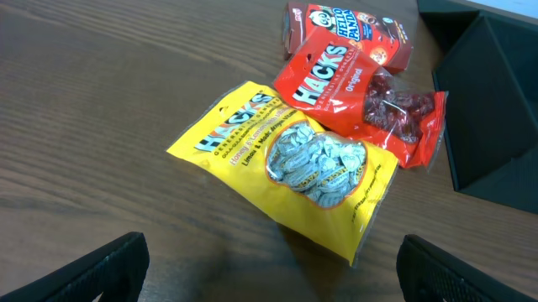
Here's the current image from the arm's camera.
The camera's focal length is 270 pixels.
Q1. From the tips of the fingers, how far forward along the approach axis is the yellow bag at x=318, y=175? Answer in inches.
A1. approx. 3.6in

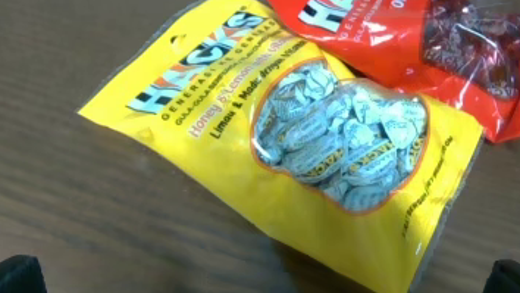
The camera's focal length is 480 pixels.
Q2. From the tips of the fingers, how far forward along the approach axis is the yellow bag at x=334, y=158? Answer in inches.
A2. approx. 3.6in

